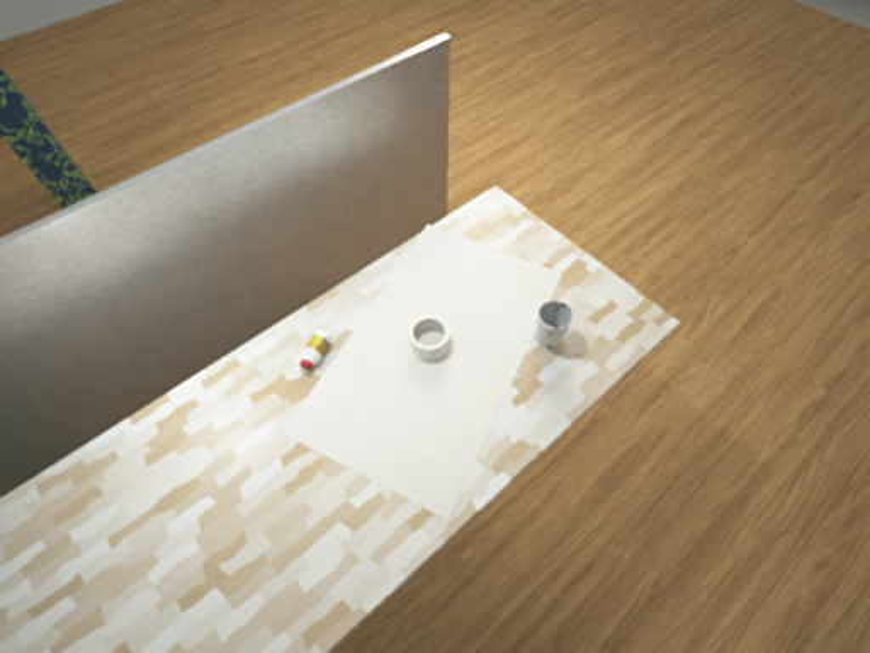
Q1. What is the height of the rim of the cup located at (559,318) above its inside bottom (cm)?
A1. 9

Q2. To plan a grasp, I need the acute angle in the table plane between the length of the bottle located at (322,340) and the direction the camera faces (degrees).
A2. 23

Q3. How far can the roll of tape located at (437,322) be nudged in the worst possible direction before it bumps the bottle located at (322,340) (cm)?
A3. 18

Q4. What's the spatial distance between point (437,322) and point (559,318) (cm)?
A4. 29

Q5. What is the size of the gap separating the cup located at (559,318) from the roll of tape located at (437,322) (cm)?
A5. 20

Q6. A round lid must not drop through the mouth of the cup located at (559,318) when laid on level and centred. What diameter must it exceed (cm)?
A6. 7

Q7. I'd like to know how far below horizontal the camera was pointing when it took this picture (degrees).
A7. 57

